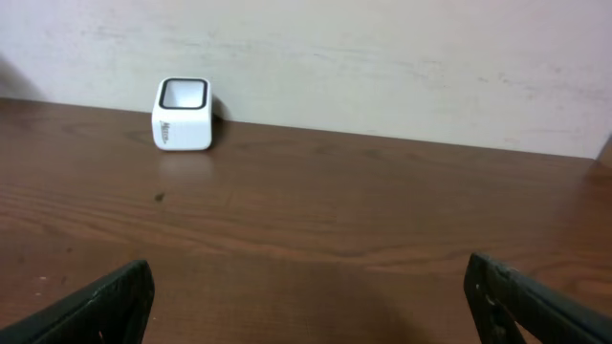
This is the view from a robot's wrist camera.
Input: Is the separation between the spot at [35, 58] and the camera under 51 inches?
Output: Yes
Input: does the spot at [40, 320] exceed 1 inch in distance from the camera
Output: Yes
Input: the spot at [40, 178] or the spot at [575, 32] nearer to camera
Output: spot at [40, 178]
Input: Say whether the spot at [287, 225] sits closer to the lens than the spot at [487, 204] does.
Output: Yes
